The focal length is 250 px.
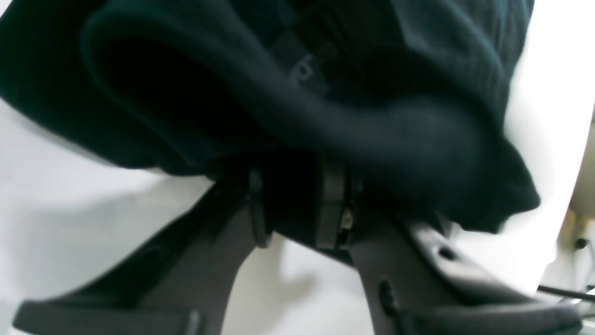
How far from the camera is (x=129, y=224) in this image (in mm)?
94

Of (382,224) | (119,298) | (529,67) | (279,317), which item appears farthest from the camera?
(529,67)

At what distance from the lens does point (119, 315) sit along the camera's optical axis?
0.140 ft

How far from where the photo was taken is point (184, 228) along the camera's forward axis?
0.219 feet

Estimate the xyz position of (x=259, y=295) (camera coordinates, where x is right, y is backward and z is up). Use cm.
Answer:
(-1.9, -10.8, -5.4)

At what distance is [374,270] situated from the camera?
0.08 meters

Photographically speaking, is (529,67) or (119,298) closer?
(119,298)

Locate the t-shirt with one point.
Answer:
(326, 116)

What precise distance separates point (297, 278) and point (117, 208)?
0.254 feet

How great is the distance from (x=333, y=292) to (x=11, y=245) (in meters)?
0.12

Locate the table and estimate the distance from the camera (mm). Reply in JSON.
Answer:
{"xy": [69, 209], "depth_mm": 88}

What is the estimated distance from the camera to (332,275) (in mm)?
118

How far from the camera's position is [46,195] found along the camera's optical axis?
0.09 m

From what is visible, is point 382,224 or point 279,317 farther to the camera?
point 279,317

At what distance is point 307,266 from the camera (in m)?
0.12

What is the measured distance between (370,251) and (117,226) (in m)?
0.09

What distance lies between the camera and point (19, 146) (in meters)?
0.08

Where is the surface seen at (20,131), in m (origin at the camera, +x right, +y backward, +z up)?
(-0.096, -0.084, 0.013)

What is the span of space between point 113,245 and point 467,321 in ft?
0.36
